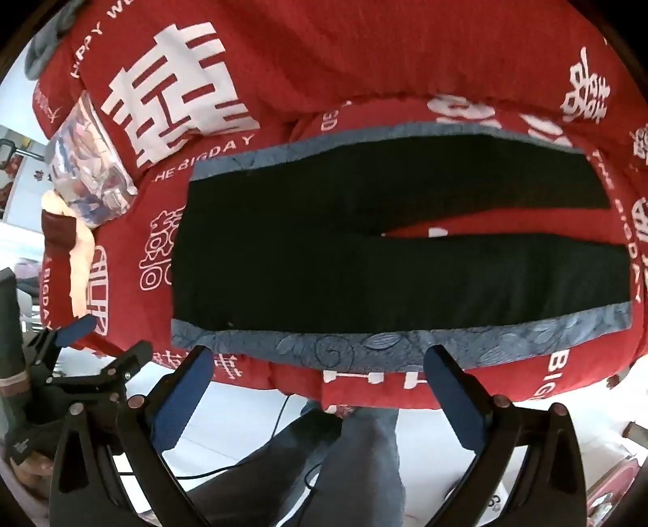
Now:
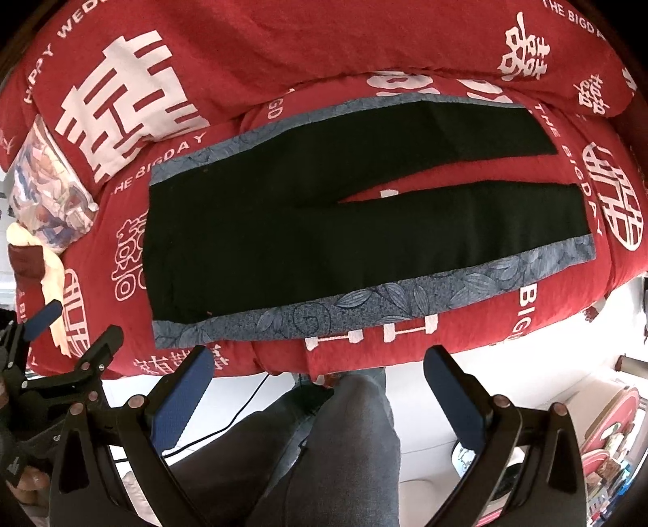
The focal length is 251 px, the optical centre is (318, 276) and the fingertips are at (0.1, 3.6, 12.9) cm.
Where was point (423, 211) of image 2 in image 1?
[469, 258]
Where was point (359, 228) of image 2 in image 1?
[400, 266]
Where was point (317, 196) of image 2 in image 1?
[361, 223]
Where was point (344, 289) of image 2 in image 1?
[373, 328]
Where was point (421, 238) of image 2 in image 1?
[463, 288]
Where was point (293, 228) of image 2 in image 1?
[330, 253]
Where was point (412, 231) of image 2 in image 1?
[455, 279]
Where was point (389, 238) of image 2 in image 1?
[430, 283]
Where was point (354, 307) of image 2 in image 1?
[380, 349]
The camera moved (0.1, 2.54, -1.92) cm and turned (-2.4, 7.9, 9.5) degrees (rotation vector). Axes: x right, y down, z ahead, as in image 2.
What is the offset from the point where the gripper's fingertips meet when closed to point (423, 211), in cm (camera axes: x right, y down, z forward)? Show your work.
In image 1: (469, 258)
Lens distortion: noticeable, but triangulation still works here
With the camera's turn undone = (469, 258) rotated by (2.4, -7.9, -9.5) degrees = (421, 229)
Parallax in y = 229 − 211 = 18 px
Pixels from centre = 229 − 276 = -47 px
Depth = (focal length × move down − pixels from centre × move ahead) / parallax = (251 × 2.54 − (-47) × (-1.92)) / 18 = (637.54 − 90.24) / 18 = 547.3 / 18 = 30.4 cm
Right of the camera ≈ 14.0 cm
Down from the camera ≈ -8.6 cm
From the fingertips = (right, down, depth) − fingertips = (14.0, -8.6, 30.4) − (0.1, 3.6, 12.9) = (13.9, -12.2, 17.5) cm
Between the fingers? no
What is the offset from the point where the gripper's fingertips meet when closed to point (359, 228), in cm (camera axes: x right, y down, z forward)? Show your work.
In image 1: (400, 266)
Lens distortion: small
With the camera's turn undone = (400, 266) rotated by (2.4, -7.9, -9.5) degrees = (360, 246)
Parallax in y = 246 − 228 = 18 px
Pixels from centre = 246 − 276 = -30 px
Depth = (focal length × move down − pixels from centre × move ahead) / parallax = (251 × 2.54 − (-30) × (-1.92)) / 18 = (637.54 − 57.6) / 18 = 579.94 / 18 = 32.2 cm
Right of the camera ≈ 5.5 cm
Down from the camera ≈ -6.3 cm
From the fingertips = (right, down, depth) − fingertips = (5.5, -6.3, 32.2) − (0.1, 3.6, 12.9) = (5.4, -9.9, 19.3) cm
Between the fingers? no
